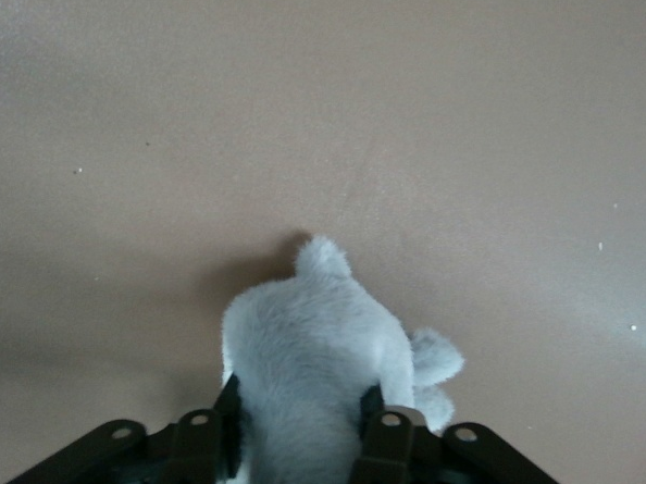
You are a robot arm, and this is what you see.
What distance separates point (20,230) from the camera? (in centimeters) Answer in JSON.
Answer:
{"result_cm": 14.8}
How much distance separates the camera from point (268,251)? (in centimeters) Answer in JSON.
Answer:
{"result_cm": 17.7}
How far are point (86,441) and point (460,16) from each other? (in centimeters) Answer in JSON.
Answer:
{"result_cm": 20.7}
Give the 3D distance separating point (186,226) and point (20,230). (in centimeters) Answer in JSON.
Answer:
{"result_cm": 5.5}
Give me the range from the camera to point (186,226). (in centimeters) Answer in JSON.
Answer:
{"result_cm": 16.5}
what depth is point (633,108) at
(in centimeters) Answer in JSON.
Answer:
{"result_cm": 22.4}
